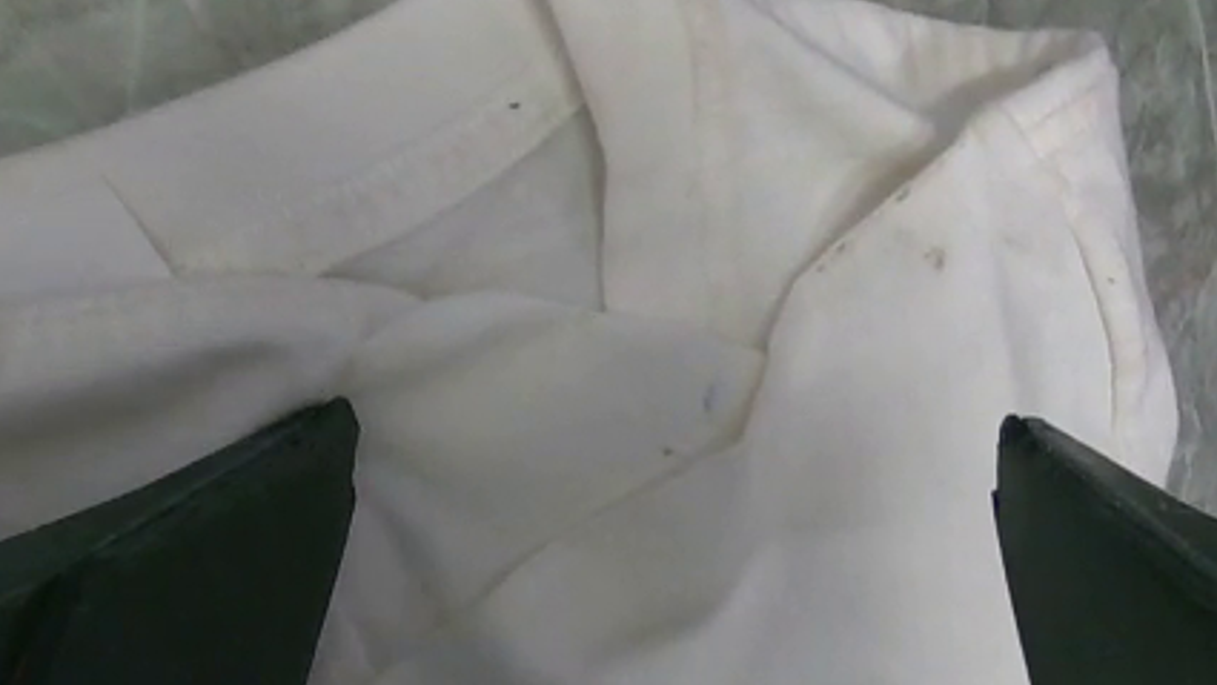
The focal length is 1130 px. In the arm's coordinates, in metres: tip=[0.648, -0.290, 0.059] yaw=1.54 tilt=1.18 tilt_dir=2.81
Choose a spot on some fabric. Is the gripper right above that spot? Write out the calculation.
Fabric: pixel (677, 267)
Going straight down, the gripper lands at: (560, 448)
Error right in the picture ≈ 0.019 m
Error up in the picture ≈ 0.032 m
Picture right, in the arm's axes = (cos(yaw), sin(yaw)) = (cos(1.54), sin(1.54)) = (0.031, 1.000)
Picture up, in the arm's axes = (-sin(yaw), cos(yaw)) = (-1.000, 0.031)
Move = error right × picture right + error up × picture up = 0.019 × (0.031, 1.000) + 0.032 × (-1.000, 0.031) = (-0.031, 0.020) m
Goal = tip + move = (0.648, -0.290) + (-0.031, 0.020) = (0.617, -0.270) m
Distance to move = √((-0.031)² + 0.020²) = 0.037 m
Lined up (within 0.02 m)? 0.037 ≥ 0.02, so no
